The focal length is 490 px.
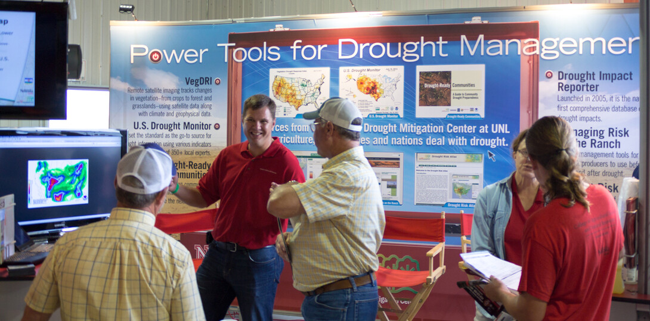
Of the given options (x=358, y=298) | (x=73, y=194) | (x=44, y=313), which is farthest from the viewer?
(x=73, y=194)

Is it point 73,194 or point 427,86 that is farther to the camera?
point 427,86

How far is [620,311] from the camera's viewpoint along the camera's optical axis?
2070 mm

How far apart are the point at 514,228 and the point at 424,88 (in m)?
1.90

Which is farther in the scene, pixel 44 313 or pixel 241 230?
pixel 241 230

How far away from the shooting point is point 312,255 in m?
2.02

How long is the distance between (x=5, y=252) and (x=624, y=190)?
9.65ft

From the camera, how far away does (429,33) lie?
408 centimetres

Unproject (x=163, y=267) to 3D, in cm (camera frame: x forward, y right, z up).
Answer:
(149, -49, -33)

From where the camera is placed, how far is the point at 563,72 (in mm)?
3877

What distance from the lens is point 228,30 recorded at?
4441 millimetres

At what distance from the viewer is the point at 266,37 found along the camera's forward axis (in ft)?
14.3

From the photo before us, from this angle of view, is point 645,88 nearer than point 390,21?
Yes

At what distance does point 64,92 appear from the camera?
2.72 metres

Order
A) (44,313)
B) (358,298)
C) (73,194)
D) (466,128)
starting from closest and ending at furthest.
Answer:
(44,313) → (358,298) → (73,194) → (466,128)

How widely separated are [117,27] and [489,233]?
152 inches

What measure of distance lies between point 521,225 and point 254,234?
4.69 ft

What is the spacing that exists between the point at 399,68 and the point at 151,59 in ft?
7.62

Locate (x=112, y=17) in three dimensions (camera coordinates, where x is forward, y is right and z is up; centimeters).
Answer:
(762, -334, 225)

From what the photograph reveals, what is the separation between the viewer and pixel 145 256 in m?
1.48

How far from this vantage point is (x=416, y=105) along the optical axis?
4117 mm

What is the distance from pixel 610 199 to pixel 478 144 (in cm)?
244

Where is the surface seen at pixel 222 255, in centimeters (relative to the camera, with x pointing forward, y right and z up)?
(277, -58, -54)
